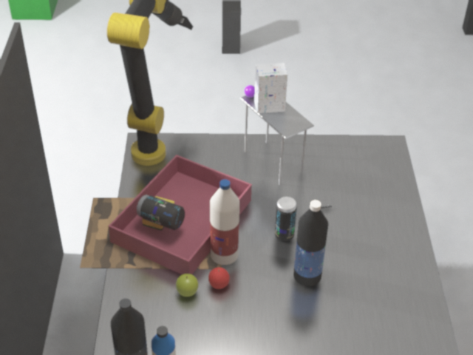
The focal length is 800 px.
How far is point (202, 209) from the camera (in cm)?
271.2
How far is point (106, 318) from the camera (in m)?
2.376
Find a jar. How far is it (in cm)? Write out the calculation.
Location: (160, 211)
Edge pixels: (138, 204), (183, 220)
Span in pixels = sqrt((183 - 138)^2 + (220 - 204)^2) = 48 px
Physical span ≈ 15.4 cm
Distance from the camera = focal length * physical span / span in pixels = 800 * 15.4 / 48 = 256.7 cm
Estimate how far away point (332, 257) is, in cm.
257.0
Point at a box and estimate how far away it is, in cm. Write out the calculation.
Location: (270, 87)
Edge pixels: (270, 111), (271, 63)
Span in pixels = sqrt((271 - 270)^2 + (111 - 63)^2) = 48 px
Physical span ≈ 16.5 cm
Distance from the camera = focal length * physical span / span in pixels = 800 * 16.5 / 48 = 275.0 cm
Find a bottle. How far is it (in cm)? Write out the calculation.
Location: (225, 225)
Edge pixels: (211, 221), (238, 221)
Span in pixels = 238 - 211 = 27 px
Physical span ≈ 8.2 cm
Distance from the camera = focal length * physical span / span in pixels = 800 * 8.2 / 27 = 243.0 cm
